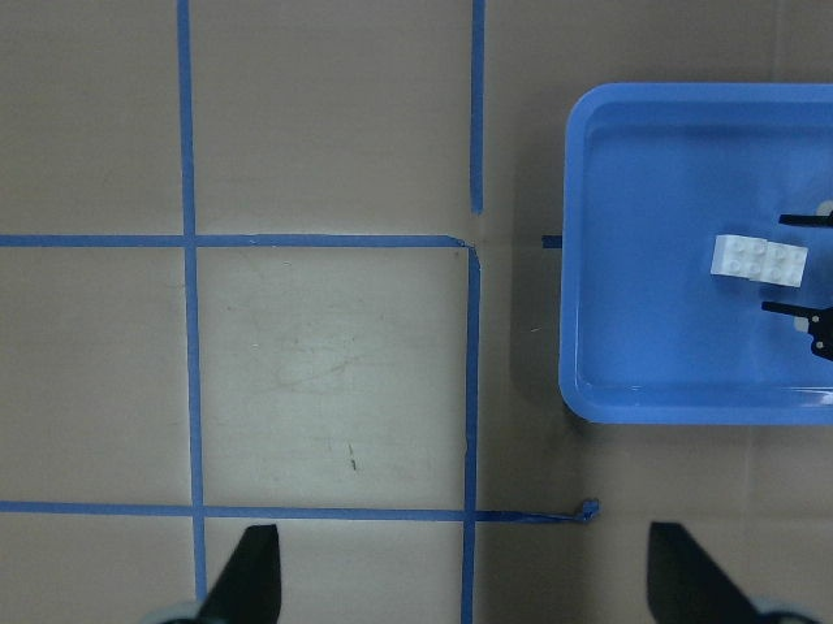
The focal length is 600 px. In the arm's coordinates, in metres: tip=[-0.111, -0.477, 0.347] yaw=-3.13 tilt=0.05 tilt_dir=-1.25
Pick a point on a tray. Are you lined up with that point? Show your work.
Tray: pixel (624, 259)
Going straight down, the gripper lands at: (444, 354)
Error right in the picture ≈ 0.150 m
Error up in the picture ≈ 0.078 m
Picture right, in the arm's axes = (cos(yaw), sin(yaw)) = (cos(-3.13), sin(-3.13)) = (-1.000, -0.012)
Picture up, in the arm's axes = (-sin(yaw), cos(yaw)) = (0.012, -1.000)
Move = error right * picture right + error up * picture up = 0.150 * (-1.000, -0.012) + 0.078 * (0.012, -1.000) = (-0.149, -0.080) m
Goal = tip + move = (-0.111, -0.477) + (-0.149, -0.080) = (-0.260, -0.557) m
Distance to move = sqrt((-0.149)^2 + (-0.080)^2) = 0.169 m
Lined up (within 0.02 m)? 0.169 >= 0.02, so no
